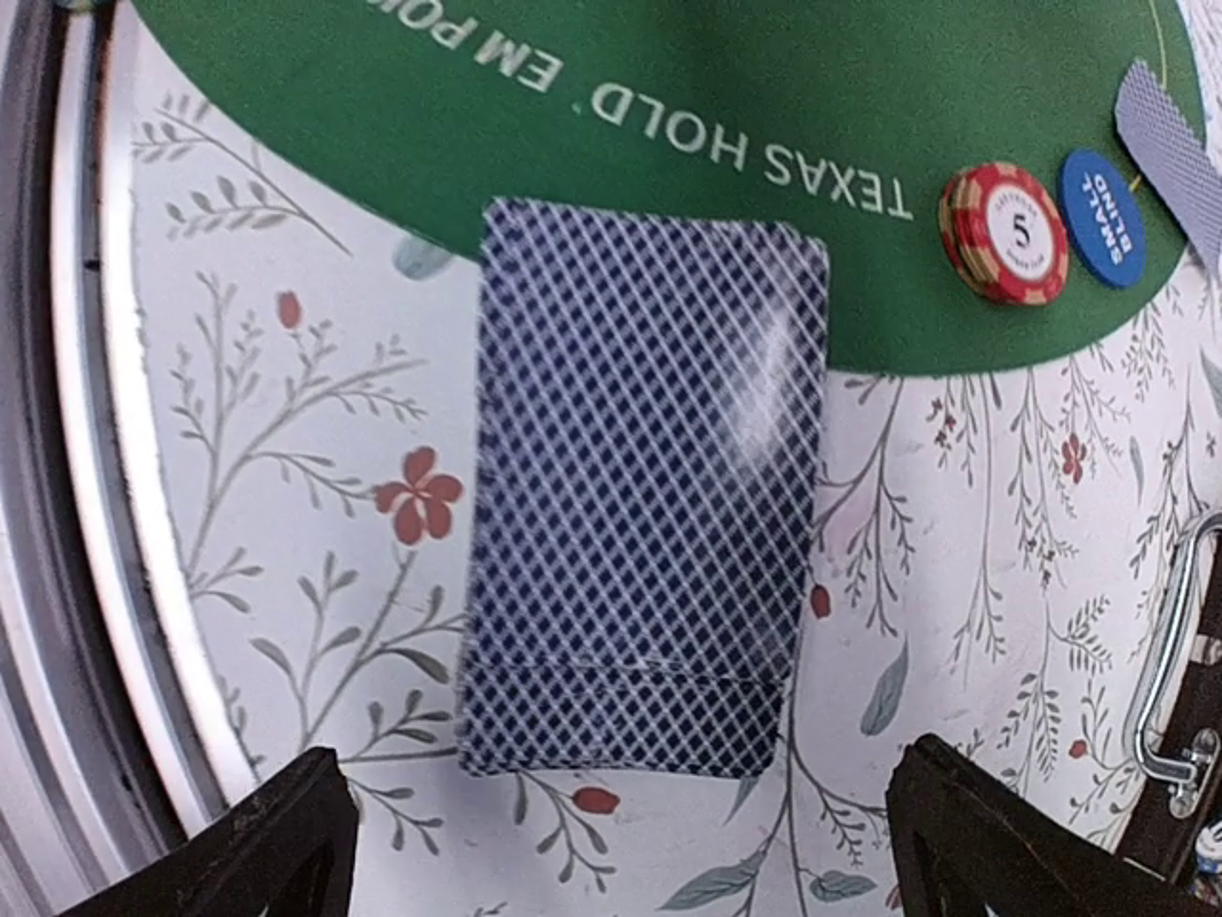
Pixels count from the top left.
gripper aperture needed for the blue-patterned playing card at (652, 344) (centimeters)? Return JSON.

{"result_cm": 6.0}

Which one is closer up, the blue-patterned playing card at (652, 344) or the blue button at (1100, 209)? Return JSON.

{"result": "blue-patterned playing card"}

